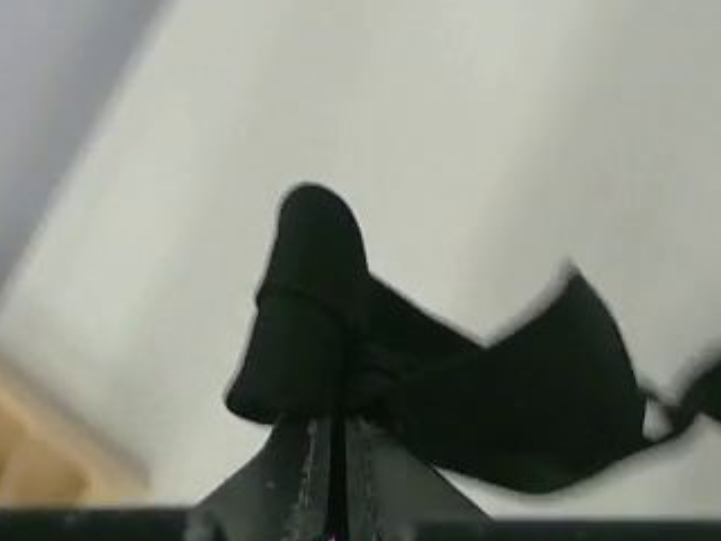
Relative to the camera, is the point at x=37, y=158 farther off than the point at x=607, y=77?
Yes

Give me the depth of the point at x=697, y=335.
0.52 meters

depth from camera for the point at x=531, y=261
0.57 meters

